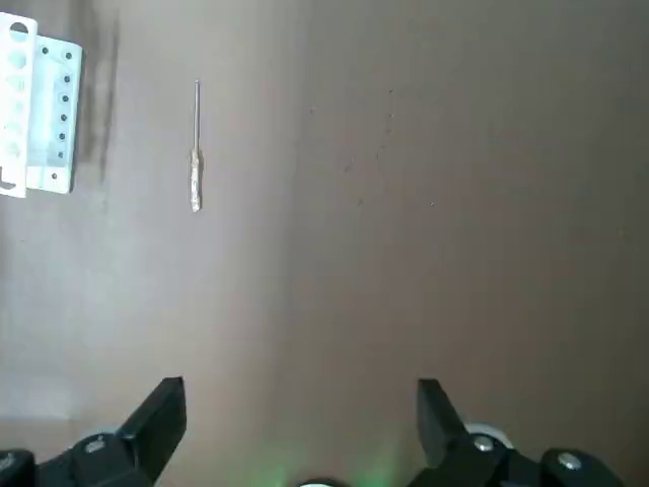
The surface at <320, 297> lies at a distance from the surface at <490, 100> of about 15.8 in.
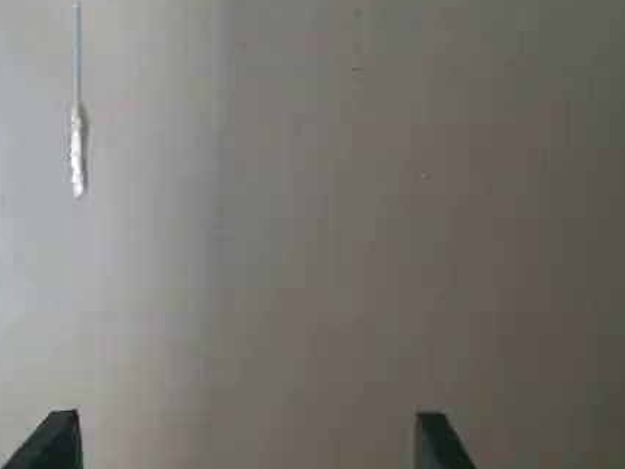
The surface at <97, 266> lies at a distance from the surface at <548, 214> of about 19.6 in.
